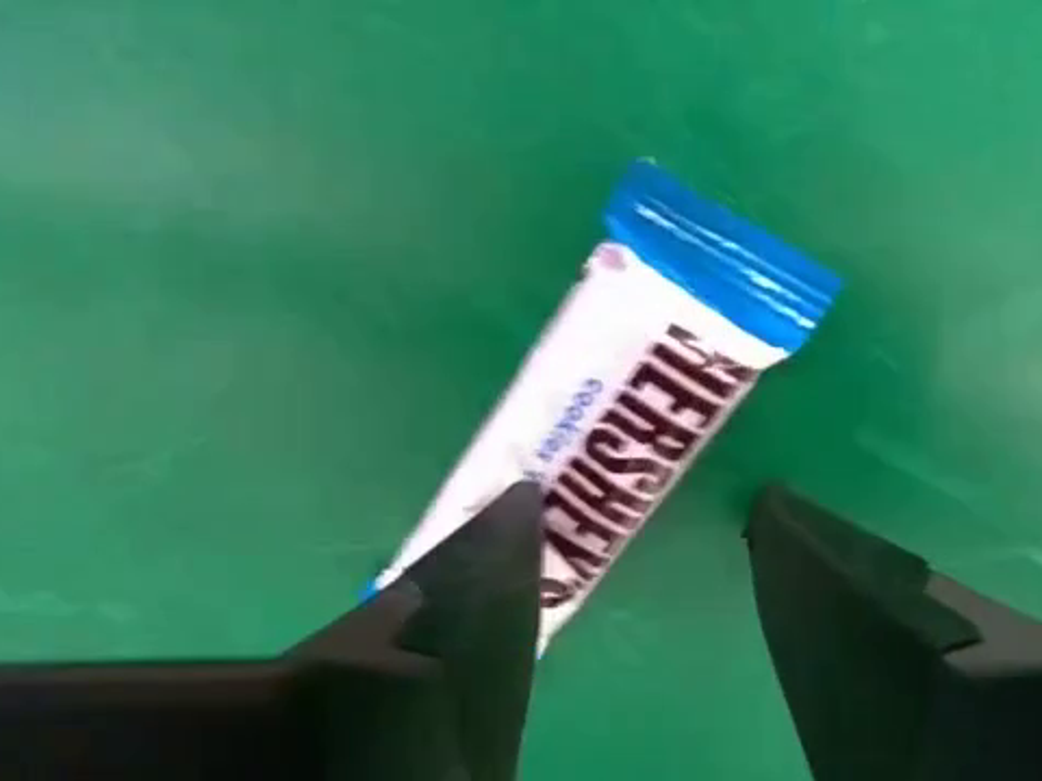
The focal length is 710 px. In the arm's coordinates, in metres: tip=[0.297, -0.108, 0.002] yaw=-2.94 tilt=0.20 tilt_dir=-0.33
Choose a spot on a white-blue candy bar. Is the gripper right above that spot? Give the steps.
White-blue candy bar: at (608, 421)
Spot straight below the gripper: (654, 510)
Offset right in the picture ≈ -0.006 m
Offset up in the picture ≈ 0.016 m
Picture right, in the arm's axes = (cos(yaw), sin(yaw)) = (cos(-2.94), sin(-2.94)) = (-0.980, -0.200)
Picture up, in the arm's axes = (-sin(yaw), cos(yaw)) = (0.200, -0.980)
Move = offset right × picture right + offset up × picture up = -0.006 × (-0.980, -0.200) + 0.016 × (0.200, -0.980) = (0.009, -0.014) m
Goal = tip + move = (0.297, -0.108) + (0.009, -0.014) = (0.306, -0.122) m
Distance to move = √(0.009² + (-0.014)²) = 0.017 m
Lined up (within 0.02 m)? 0.017 < 0.02, so yes
